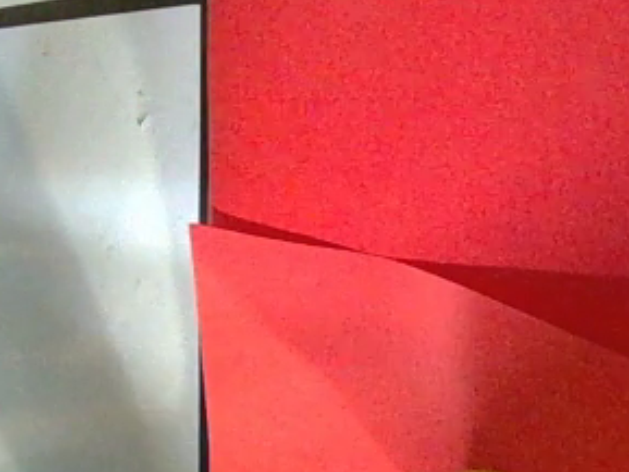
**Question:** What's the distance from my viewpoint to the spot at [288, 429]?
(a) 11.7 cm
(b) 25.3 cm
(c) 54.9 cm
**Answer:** a

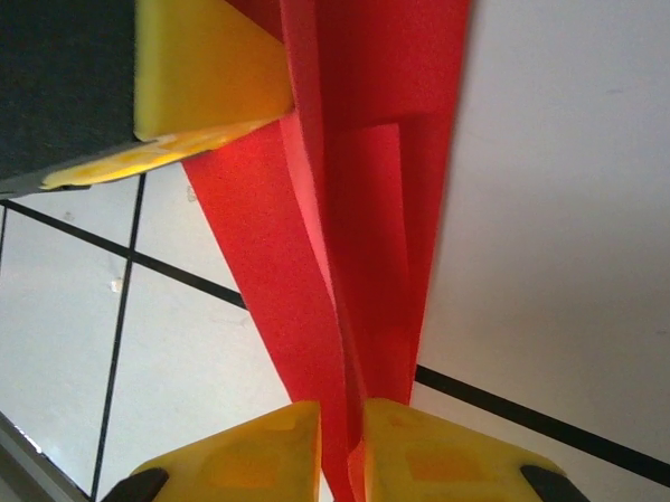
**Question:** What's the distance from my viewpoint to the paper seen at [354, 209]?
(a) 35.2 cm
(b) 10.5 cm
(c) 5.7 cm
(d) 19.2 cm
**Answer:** b

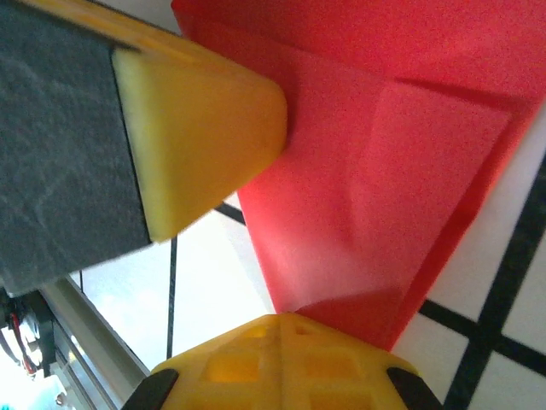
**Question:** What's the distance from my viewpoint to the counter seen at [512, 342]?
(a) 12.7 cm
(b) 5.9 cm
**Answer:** b

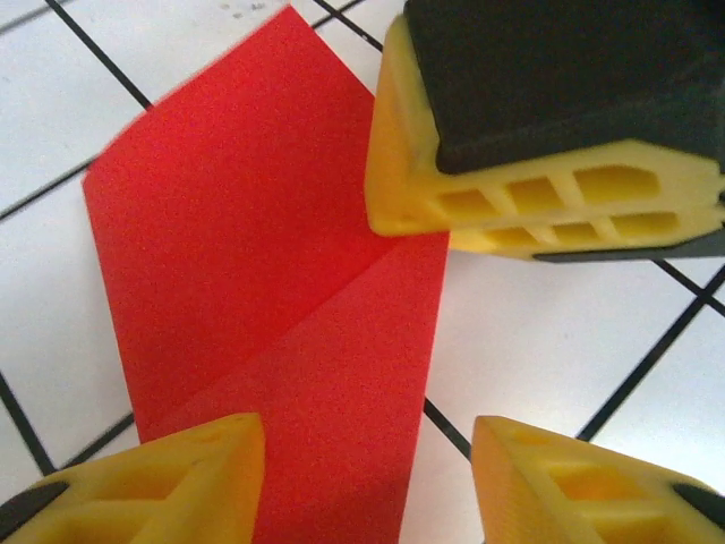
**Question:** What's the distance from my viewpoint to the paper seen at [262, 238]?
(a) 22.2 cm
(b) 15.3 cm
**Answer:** b

